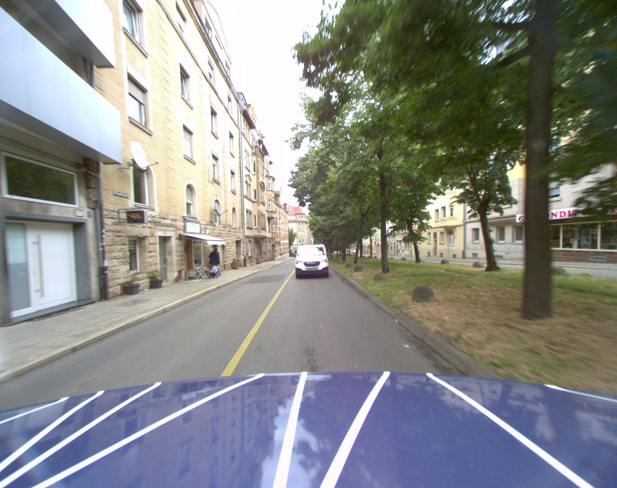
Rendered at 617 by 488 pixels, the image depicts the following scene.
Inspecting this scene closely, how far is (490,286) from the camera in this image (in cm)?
771

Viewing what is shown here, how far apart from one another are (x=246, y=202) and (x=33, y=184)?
18.2 metres

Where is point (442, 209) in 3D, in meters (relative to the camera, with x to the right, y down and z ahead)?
(17.77, -4.58, 32.87)

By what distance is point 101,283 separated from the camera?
295 inches

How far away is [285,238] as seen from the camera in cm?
5757

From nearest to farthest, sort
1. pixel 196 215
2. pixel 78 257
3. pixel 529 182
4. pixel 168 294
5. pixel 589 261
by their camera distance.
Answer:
pixel 529 182
pixel 78 257
pixel 168 294
pixel 196 215
pixel 589 261

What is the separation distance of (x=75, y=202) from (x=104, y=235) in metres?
1.30

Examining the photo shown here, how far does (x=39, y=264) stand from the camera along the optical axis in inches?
242

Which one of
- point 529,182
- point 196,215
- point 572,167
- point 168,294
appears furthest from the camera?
point 196,215

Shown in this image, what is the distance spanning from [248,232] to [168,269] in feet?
46.0

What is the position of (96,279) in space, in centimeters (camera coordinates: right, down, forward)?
(-662, 110, 745)

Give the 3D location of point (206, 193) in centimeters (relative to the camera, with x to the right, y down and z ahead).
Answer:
(-671, -329, 1593)

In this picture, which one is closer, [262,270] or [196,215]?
[196,215]

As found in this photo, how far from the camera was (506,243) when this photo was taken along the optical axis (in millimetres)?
23166

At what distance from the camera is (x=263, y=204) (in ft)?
99.2

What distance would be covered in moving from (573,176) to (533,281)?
181cm

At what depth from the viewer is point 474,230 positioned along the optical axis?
91.5 ft

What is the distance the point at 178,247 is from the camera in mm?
12267

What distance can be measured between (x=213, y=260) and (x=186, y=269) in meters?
1.52

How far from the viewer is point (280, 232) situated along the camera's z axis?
5109cm

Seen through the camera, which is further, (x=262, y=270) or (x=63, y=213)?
(x=262, y=270)

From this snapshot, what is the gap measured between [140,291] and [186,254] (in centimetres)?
453

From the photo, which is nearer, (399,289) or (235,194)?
(399,289)
